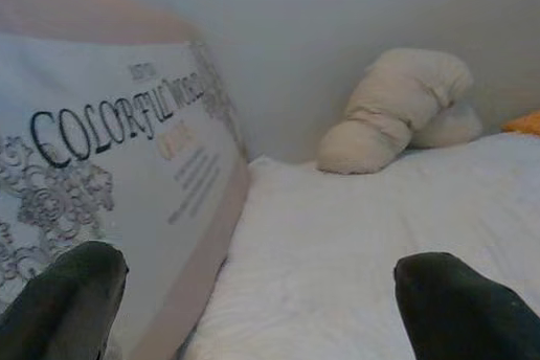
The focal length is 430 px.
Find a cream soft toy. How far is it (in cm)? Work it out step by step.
Position in the image: (405, 103)
Edges: (333, 127), (472, 81)
Size in the image = √((472 - 333)² + (127 - 81)²) = 146 px
Physical size ≈ 35.0 cm
Distance = focal length × physical size / size in the image = 430 × 35.0 / 146 = 103.1 cm
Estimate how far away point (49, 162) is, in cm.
38.5
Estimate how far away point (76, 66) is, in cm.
48.2
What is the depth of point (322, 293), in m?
0.587
